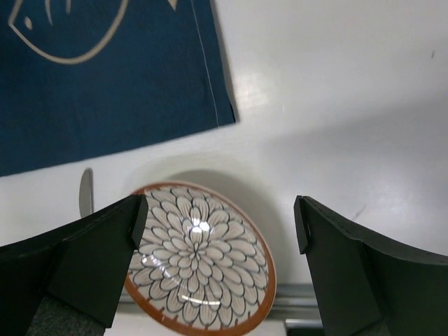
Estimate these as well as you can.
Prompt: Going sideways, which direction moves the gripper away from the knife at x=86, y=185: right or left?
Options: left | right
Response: right

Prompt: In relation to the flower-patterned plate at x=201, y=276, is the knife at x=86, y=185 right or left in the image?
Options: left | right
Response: left

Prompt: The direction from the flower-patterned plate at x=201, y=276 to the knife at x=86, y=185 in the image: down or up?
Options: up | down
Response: up

